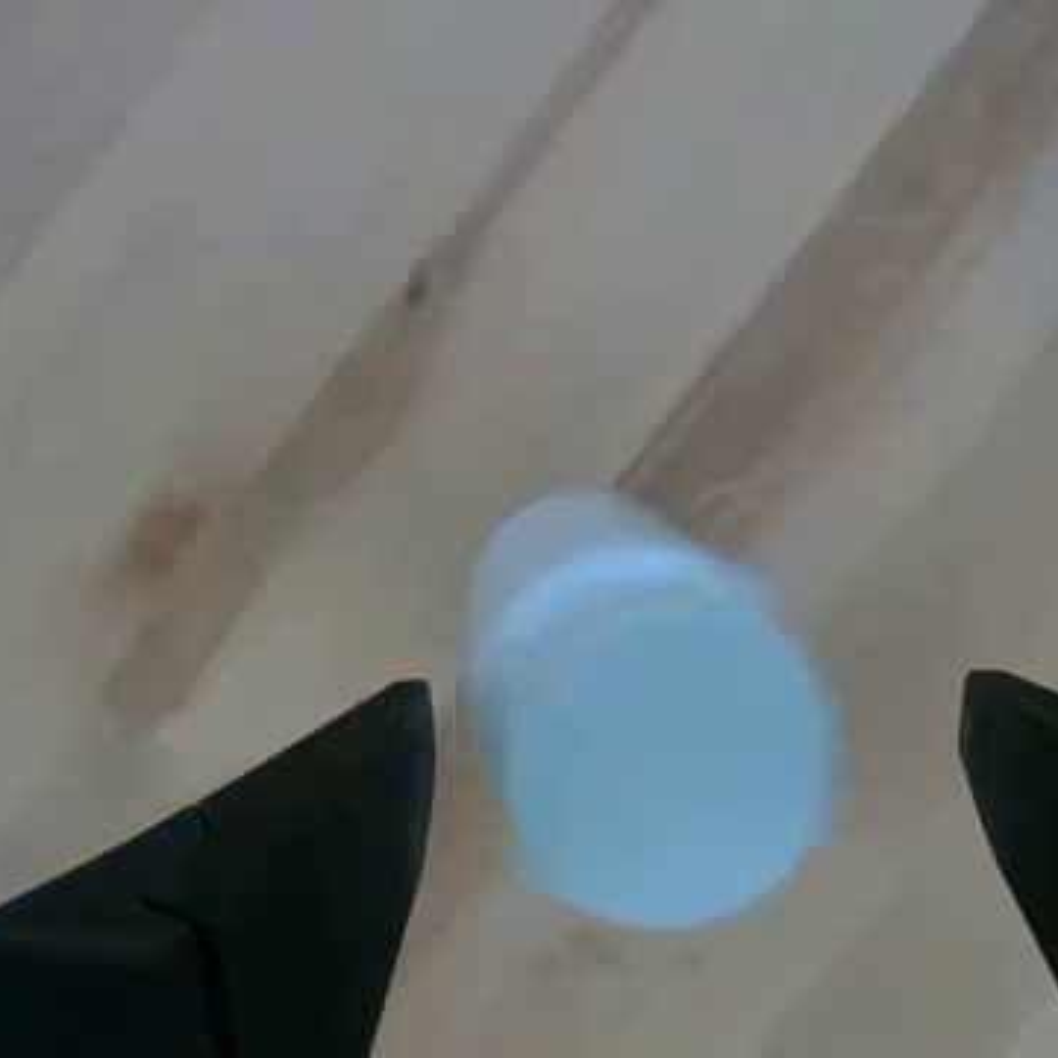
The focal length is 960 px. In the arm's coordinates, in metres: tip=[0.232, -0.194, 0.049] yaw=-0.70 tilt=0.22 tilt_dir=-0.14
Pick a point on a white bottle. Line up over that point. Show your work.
White bottle: at (659, 718)
Going straight down, the gripper lands at: (692, 705)
Offset right in the image ≈ -0.007 m
Offset up in the image ≈ 0.003 m
Image right, in the arm's axes = (cos(yaw), sin(yaw)) = (cos(-0.70), sin(-0.70)) = (0.765, -0.644)
Image up, in the arm's axes = (-sin(yaw), cos(yaw)) = (0.644, 0.765)
Move = offset right · image right + offset up · image up = -0.007 · (0.765, -0.644) + 0.003 · (0.644, 0.765) = (-0.003, 0.007) m
New position = tip + move = (0.232, -0.194) + (-0.003, 0.007) = (0.229, -0.187) m
Length of the move = √((-0.003)² + 0.007²) = 0.008 m
Lined up before the move (within 0.02 m)? 0.008 < 0.02, so yes
